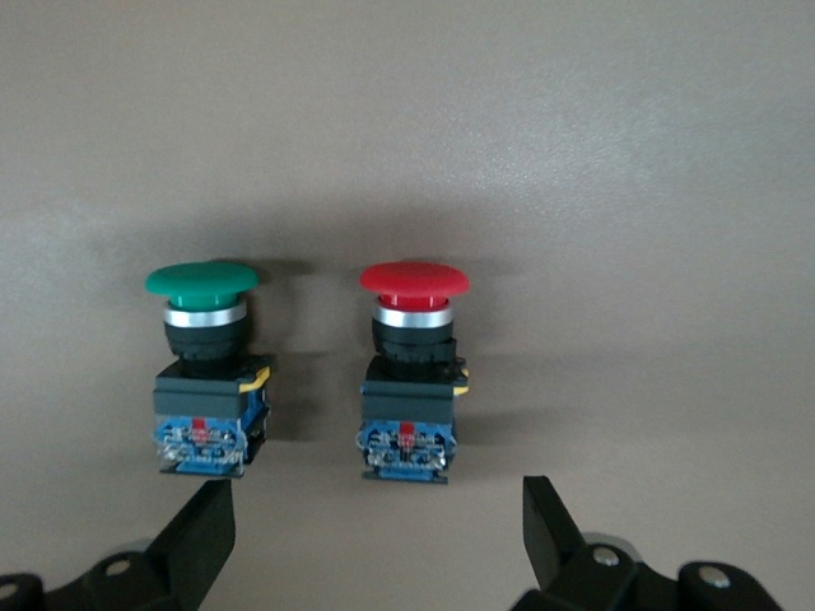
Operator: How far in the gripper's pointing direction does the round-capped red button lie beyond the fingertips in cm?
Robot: About 1.3 cm along the axis.
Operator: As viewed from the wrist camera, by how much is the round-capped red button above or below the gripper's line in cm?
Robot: Move 6.6 cm up.
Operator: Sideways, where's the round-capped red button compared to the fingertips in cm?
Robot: 1.1 cm to the right to line up with the round-capped red button.
